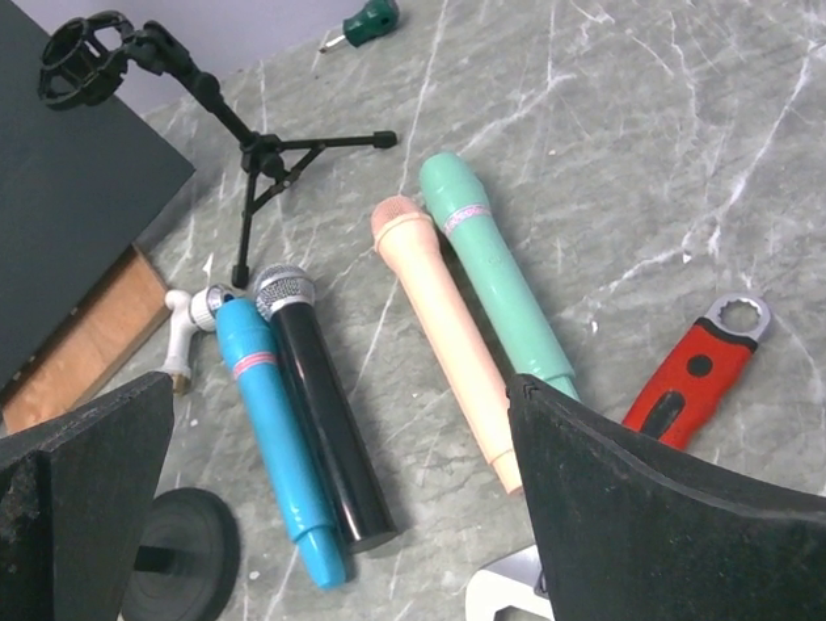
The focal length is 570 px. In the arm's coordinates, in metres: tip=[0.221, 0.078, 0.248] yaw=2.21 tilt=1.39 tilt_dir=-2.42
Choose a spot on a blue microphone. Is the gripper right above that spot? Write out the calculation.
Blue microphone: pixel (245, 340)
Spot straight below the gripper: (532, 518)
Error right in the picture ≈ -0.193 m
Error up in the picture ≈ 0.141 m
Picture right, in the arm's axes = (cos(yaw), sin(yaw)) = (cos(2.21), sin(2.21)) = (-0.597, 0.803)
Picture up, in the arm's axes = (-sin(yaw), cos(yaw)) = (-0.803, -0.597)
Move = error right × picture right + error up × picture up = -0.193 × (-0.597, 0.803) + 0.141 × (-0.803, -0.597) = (0.002, -0.239) m
Goal = tip + move = (0.221, 0.078) + (0.002, -0.239) = (0.223, -0.161) m
Length of the move = √(0.002² + (-0.239)²) = 0.239 m
Lined up (within 0.02 m)? 0.239 ≥ 0.02, so no
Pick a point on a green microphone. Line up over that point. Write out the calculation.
Green microphone: pixel (458, 209)
Spot straight below the gripper: (532, 518)
Error right in the picture ≈ -0.014 m
Error up in the picture ≈ 0.207 m
Picture right, in the arm's axes = (cos(yaw), sin(yaw)) = (cos(2.21), sin(2.21)) = (-0.597, 0.803)
Picture up, in the arm's axes = (-sin(yaw), cos(yaw)) = (-0.803, -0.597)
Move = error right × picture right + error up × picture up = -0.014 × (-0.597, 0.803) + 0.207 × (-0.803, -0.597) = (-0.158, -0.135) m
Goal = tip + move = (0.221, 0.078) + (-0.158, -0.135) = (0.063, -0.057) m
Length of the move = √((-0.158)² + (-0.135)²) = 0.208 m
Lined up to begin with (within 0.02 m)? 0.208 ≥ 0.02, so no
